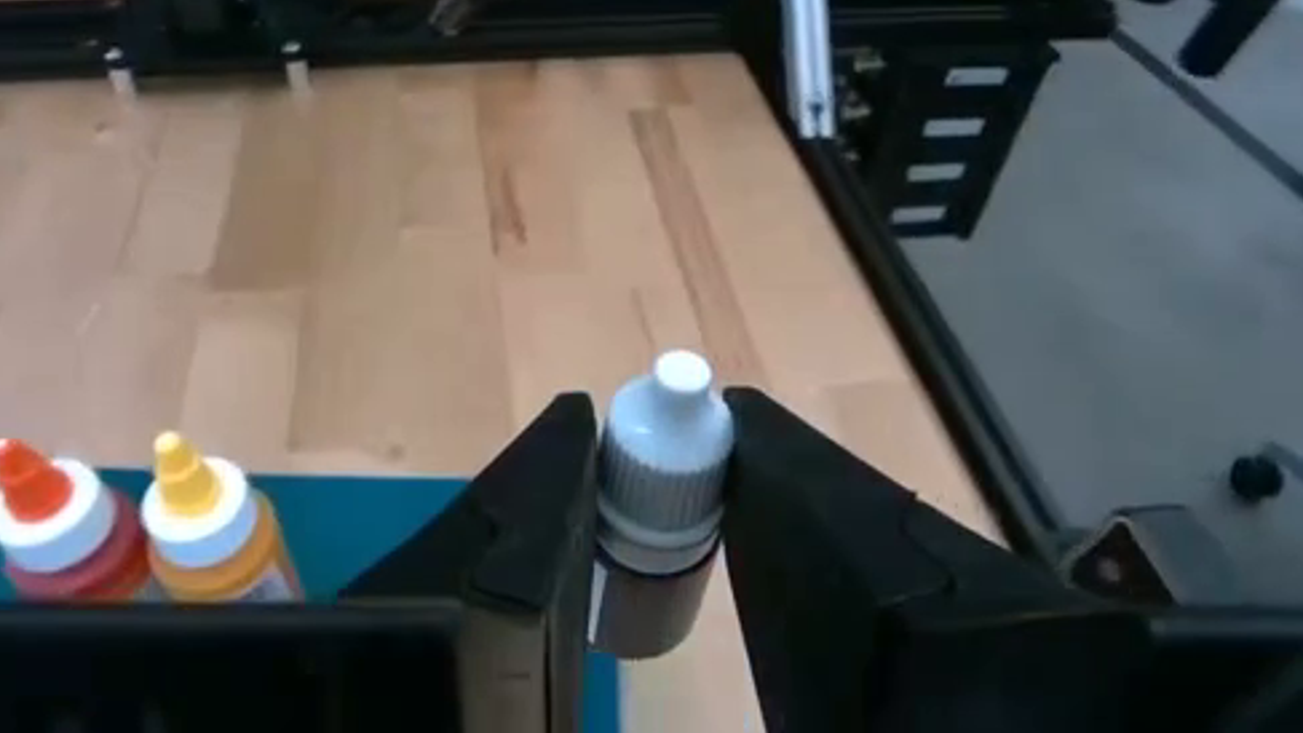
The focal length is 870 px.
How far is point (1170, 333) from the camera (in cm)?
148.8
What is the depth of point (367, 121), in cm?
54.2
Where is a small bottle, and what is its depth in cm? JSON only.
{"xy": [218, 547], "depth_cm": 23.4}
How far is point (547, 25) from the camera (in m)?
0.61
